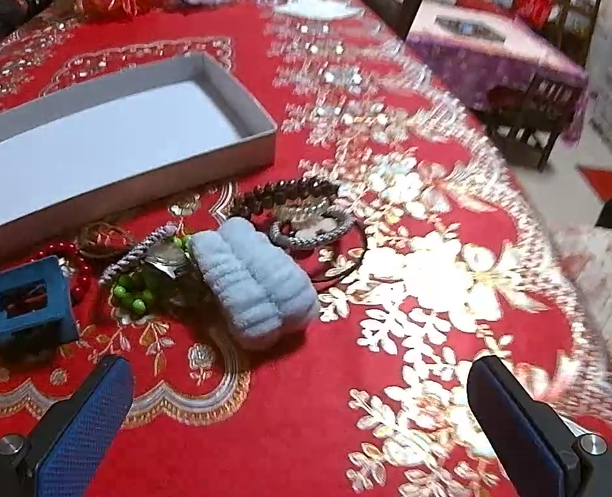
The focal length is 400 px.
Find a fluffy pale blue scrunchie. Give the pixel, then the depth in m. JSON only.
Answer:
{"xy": [251, 285], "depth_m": 0.215}

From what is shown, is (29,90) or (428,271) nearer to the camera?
(428,271)

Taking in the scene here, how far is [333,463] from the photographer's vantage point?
0.615 ft

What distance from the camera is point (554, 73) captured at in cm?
160.8

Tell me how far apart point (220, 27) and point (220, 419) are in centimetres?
63.2

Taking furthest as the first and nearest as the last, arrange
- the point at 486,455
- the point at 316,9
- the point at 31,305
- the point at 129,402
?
the point at 316,9
the point at 31,305
the point at 486,455
the point at 129,402

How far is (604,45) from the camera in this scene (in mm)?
2251

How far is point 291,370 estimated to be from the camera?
0.222m

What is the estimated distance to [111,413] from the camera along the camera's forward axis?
9.5cm

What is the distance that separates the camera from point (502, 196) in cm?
34.2

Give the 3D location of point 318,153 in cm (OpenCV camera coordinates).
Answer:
(1.2, -8.7, 36.0)

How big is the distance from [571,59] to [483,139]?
322.8cm

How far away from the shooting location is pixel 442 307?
0.257 meters

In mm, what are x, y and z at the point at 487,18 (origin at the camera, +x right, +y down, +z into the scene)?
(1173, -1463, 2042)

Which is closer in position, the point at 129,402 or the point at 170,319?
the point at 129,402

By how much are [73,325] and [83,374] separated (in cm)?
3.3

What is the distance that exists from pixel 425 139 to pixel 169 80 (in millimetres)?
308

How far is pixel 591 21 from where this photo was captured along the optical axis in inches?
86.74
